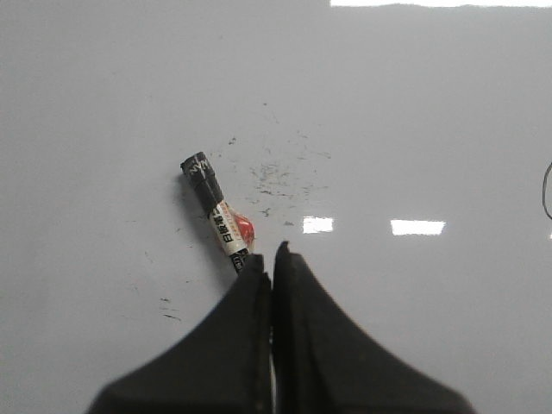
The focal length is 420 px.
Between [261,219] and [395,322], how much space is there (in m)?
0.131

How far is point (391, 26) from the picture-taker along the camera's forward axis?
14.33 inches

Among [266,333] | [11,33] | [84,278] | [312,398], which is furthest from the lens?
[11,33]

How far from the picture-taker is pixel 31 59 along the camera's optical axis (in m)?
0.351

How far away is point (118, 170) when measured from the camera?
1.116 ft

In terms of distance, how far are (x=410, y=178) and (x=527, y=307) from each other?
0.440ft

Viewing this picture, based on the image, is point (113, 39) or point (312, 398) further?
point (113, 39)

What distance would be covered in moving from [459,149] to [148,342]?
0.290 meters

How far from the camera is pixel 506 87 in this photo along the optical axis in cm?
35.9

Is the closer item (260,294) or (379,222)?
(260,294)

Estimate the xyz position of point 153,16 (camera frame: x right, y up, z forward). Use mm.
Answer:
(-104, 144, 359)

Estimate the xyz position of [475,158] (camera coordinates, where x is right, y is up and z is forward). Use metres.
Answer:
(0.164, 0.024, 0.350)

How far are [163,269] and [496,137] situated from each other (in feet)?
0.954

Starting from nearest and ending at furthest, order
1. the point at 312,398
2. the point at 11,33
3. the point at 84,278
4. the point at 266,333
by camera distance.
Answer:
the point at 312,398
the point at 266,333
the point at 84,278
the point at 11,33

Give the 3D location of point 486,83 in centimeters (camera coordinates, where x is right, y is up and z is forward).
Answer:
(17.7, 8.8, 35.9)

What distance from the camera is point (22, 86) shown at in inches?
13.69

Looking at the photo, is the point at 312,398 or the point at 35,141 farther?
the point at 35,141

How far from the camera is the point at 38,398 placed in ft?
1.039

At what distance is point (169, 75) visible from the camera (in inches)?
13.87

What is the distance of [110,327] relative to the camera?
32.4 cm

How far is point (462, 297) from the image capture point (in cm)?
33.5

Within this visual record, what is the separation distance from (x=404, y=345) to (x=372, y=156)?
5.92 inches

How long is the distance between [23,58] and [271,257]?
261mm
